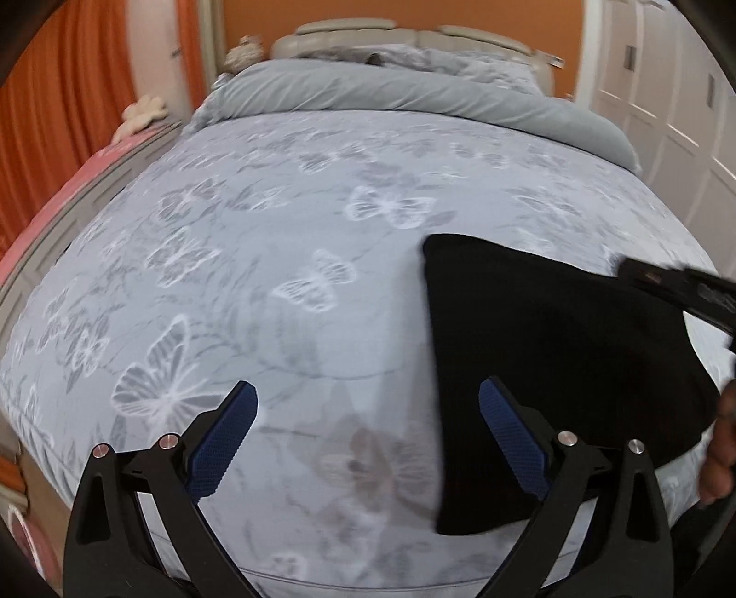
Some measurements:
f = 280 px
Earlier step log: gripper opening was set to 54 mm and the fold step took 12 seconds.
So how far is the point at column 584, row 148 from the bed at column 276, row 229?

105.8 cm

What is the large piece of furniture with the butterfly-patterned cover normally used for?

Sleeping or resting

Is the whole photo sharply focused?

No, the photo is somewhat soft, and the dark object at the right edge is blurry.

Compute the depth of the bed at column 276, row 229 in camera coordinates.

31.4 cm

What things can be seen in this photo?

A bed with a butterfly-patterned cover, a folded black cloth, a rolled-back blanket, pillows, orange curtains, pale cabinet doors, gripper jaws and part of a hand.

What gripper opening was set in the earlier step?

The gripper opening was set to 54 mm.

